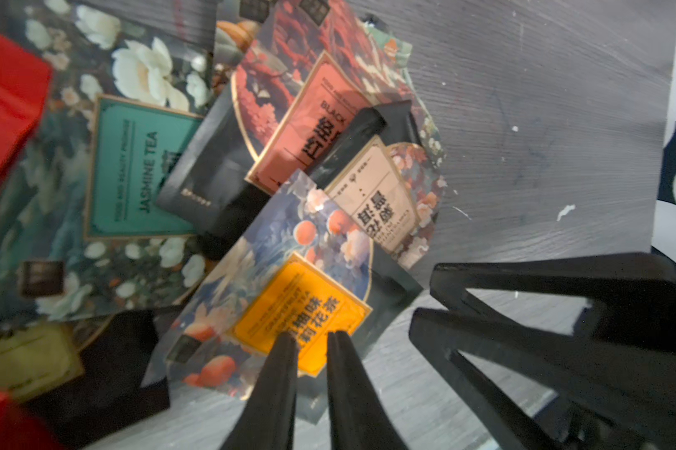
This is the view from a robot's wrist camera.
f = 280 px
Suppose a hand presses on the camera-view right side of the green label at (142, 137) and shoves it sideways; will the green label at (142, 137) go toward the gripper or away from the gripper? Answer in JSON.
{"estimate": "away from the gripper"}
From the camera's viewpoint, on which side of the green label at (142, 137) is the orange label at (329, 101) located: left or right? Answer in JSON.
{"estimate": "right"}
